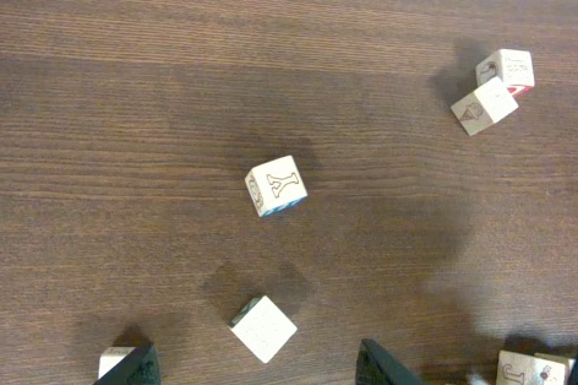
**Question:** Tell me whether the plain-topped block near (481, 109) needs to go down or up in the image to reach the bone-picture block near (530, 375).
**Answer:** down

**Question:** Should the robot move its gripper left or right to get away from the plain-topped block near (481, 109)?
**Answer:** left

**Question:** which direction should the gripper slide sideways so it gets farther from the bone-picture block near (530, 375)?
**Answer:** left

